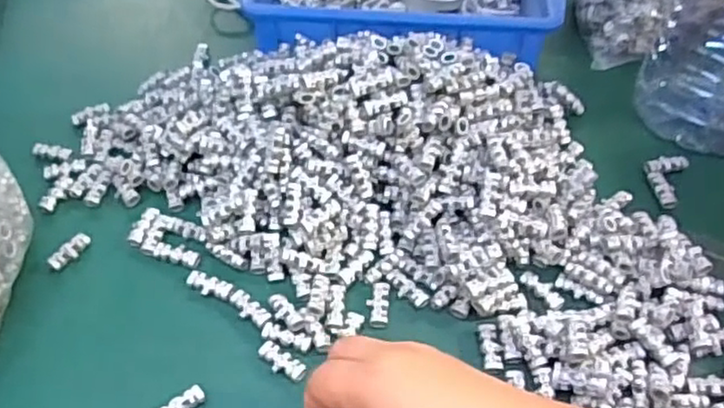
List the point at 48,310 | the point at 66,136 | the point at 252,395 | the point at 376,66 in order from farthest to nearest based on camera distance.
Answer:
the point at 66,136
the point at 376,66
the point at 48,310
the point at 252,395

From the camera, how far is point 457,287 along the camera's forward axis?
413 mm

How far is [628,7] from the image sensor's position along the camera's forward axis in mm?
569

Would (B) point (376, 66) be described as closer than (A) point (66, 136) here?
Yes

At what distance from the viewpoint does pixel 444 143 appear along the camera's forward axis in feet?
1.48

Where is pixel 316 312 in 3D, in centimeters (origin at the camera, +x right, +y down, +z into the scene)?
(-2.8, 6.5, 39.8)

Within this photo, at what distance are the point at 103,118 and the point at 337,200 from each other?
21.0 cm

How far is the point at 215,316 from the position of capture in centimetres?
40.2

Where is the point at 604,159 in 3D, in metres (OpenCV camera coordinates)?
(0.176, -0.032, 0.501)

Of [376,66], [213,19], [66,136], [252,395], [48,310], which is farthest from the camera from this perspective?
[213,19]

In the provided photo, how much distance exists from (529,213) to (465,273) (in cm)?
6.6

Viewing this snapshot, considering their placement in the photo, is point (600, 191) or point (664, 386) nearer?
point (664, 386)

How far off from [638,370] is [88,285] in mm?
336

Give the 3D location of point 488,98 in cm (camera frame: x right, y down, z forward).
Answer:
(8.6, -7.2, 47.0)

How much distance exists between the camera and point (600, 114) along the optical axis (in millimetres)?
537

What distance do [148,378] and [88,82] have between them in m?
0.31

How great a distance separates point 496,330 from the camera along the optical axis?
39.8 centimetres

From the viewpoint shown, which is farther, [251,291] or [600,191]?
[600,191]

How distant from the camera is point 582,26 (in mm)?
601

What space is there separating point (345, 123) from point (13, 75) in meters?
0.32

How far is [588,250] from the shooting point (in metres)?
0.43

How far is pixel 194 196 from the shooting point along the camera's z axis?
46.2 cm

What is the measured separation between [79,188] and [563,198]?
33.5 centimetres
